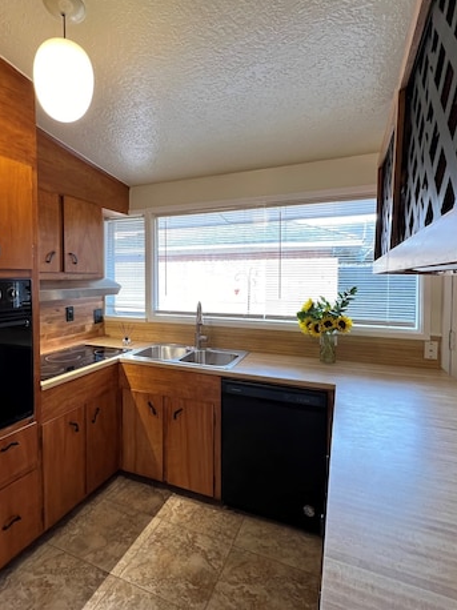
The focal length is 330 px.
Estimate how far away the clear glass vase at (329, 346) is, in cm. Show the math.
Edge pixels: (329, 332), (326, 364)
Actual size ~ 21.0 cm
Size in pixels = sqrt((329 - 326)**2 + (364 - 332)**2) = 32 px
Depth = focal length * actual size / size in pixels = 330 * 21.0 / 32 = 216.6 cm
